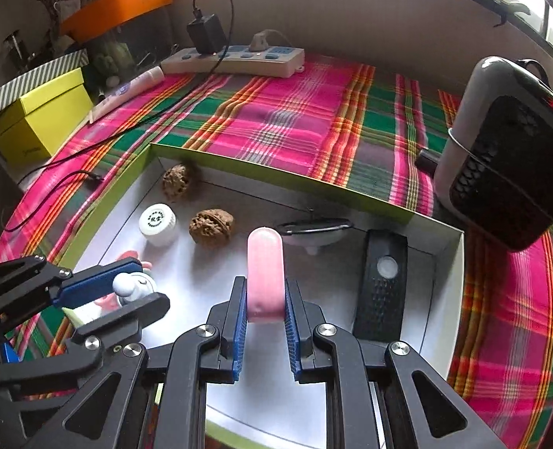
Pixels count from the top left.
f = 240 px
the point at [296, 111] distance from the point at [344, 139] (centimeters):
6.6
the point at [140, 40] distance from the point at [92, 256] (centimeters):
48.2
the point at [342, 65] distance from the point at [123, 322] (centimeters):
41.5
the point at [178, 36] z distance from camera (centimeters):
40.5
